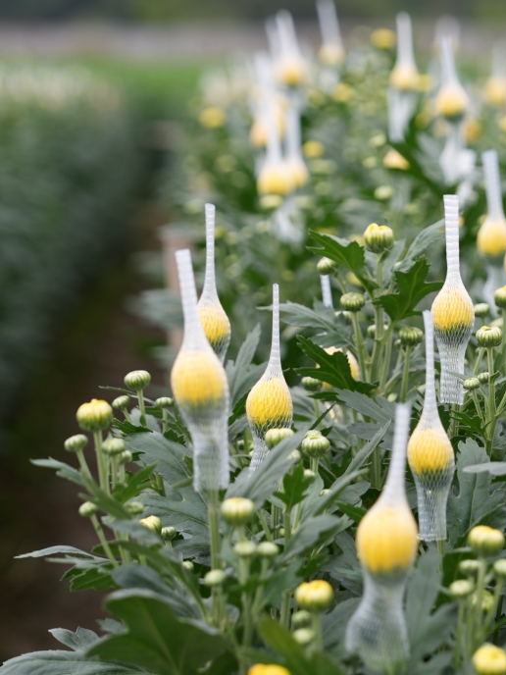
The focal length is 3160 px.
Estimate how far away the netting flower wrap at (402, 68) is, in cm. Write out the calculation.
Endpoints: (409, 15), (394, 141)
Actual span ≈ 15.7 cm
Span in the image = √((409 − 394)² + (141 − 15)²) = 127 px
Distance from the camera = focal length × actual span ÷ span in the image = 3160 × 15.7 ÷ 127 = 390.6 cm
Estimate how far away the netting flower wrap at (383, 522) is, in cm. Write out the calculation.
Endpoints: (397, 405), (376, 670)
Actual span ≈ 15.8 cm
Span in the image = √((397 − 376)² + (670 − 405)²) = 266 px
Distance from the camera = focal length × actual span ÷ span in the image = 3160 × 15.8 ÷ 266 = 187.7 cm
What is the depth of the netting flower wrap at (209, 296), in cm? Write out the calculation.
Endpoints: (205, 206), (224, 359)
Actual span ≈ 10.0 cm
Span in the image = √((224 − 205)² + (359 − 206)²) = 154 px
Distance from the camera = focal length × actual span ÷ span in the image = 3160 × 10.0 ÷ 154 = 205.2 cm
